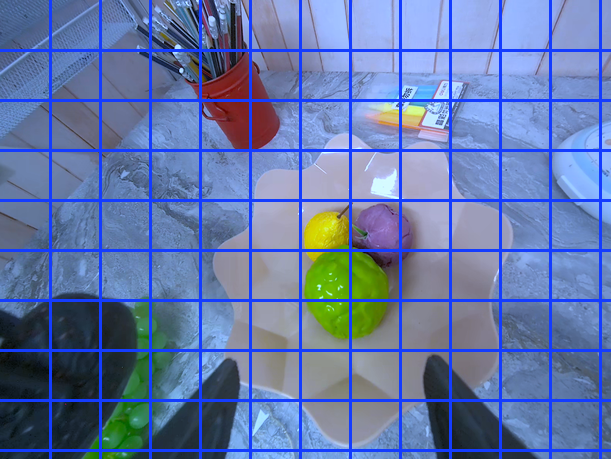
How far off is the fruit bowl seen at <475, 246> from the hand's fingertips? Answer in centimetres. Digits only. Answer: 17.1
